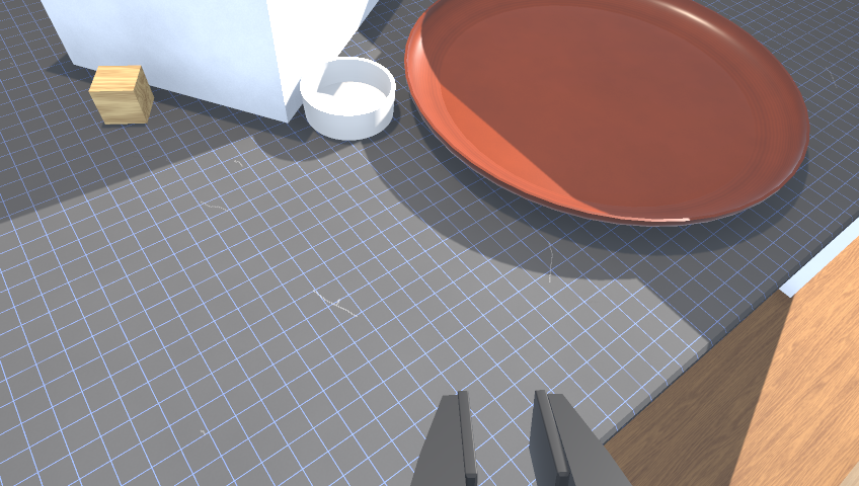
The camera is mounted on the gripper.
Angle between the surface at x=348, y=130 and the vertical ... 3 degrees
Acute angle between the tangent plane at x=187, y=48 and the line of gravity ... 0 degrees
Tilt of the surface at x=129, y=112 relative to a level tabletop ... 90 degrees
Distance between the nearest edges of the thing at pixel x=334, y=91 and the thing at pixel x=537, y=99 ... 0.7 cm
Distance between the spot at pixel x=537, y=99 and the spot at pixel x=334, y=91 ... 12.6 cm
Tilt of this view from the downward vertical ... 38 degrees
